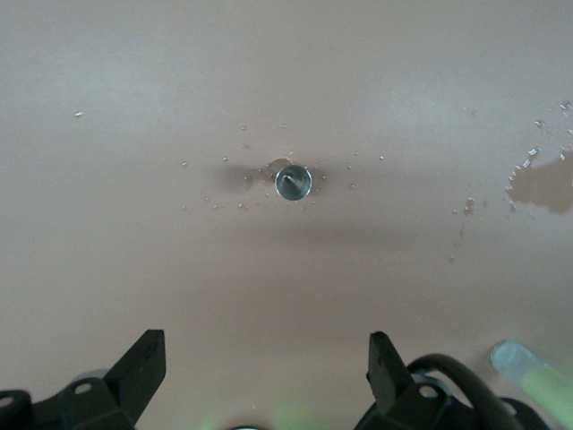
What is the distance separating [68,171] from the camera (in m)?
0.509

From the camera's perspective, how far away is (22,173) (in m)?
0.499

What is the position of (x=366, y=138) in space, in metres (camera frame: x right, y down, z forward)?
(0.127, -0.132, 0.569)

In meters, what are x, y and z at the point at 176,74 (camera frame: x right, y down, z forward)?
(-0.162, -0.208, 0.499)

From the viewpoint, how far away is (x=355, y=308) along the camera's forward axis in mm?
650

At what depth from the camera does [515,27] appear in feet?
1.846

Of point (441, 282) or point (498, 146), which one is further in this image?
point (441, 282)

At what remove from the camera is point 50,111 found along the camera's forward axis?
485 mm

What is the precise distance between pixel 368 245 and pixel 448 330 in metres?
0.266

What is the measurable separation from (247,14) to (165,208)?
0.312 meters

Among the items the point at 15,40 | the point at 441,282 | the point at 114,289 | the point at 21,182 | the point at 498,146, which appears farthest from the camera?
the point at 441,282

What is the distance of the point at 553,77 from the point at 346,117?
37.9 cm

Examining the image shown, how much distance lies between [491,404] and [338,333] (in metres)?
0.584

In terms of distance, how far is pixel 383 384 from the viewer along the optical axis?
128 millimetres

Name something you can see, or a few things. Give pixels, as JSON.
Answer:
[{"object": "jigger", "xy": [294, 181]}]

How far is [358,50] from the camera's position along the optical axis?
0.532 m

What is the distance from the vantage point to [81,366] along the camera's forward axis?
59.3 cm

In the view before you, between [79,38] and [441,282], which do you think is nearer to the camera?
[79,38]
